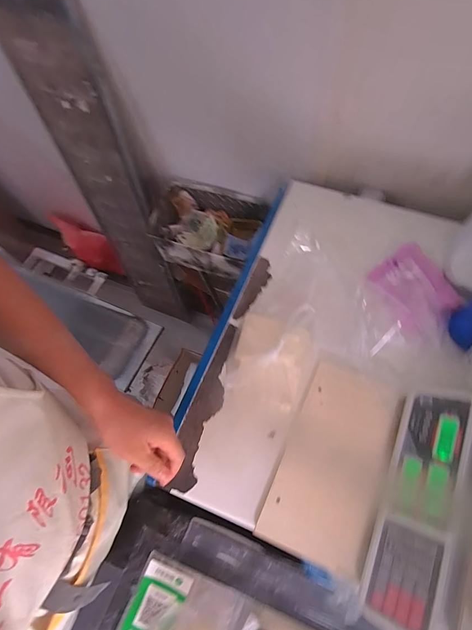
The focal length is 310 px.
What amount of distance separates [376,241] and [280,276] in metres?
0.208

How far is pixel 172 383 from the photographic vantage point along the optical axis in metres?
1.101

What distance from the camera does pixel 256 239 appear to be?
97.9 centimetres

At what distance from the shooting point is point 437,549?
0.331m

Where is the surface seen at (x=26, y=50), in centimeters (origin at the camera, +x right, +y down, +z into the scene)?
(-44.7, -56.2, 84.5)

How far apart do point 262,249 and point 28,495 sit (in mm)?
549

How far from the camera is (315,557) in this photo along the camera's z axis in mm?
404

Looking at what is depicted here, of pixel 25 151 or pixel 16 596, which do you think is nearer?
pixel 16 596

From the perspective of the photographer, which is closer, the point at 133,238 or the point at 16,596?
the point at 16,596

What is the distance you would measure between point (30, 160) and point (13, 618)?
4.669ft

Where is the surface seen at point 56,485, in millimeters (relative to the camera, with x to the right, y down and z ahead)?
(-171, 168, 301)

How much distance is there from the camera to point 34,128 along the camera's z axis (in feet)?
3.878

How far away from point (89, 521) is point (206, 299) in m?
1.117

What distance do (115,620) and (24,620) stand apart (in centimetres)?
29.8

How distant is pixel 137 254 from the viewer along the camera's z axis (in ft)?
4.295

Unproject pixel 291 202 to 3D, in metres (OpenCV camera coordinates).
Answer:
(0.126, -0.230, 0.707)

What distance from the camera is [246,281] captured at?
65.8cm

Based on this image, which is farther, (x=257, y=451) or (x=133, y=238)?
(x=133, y=238)

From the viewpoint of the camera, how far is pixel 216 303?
1441 millimetres

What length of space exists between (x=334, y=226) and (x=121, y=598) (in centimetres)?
78.6

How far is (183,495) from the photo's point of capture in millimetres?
497

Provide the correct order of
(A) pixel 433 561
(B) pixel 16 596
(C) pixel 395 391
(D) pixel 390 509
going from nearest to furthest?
(B) pixel 16 596 < (A) pixel 433 561 < (D) pixel 390 509 < (C) pixel 395 391

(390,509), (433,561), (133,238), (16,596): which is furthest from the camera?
(133,238)
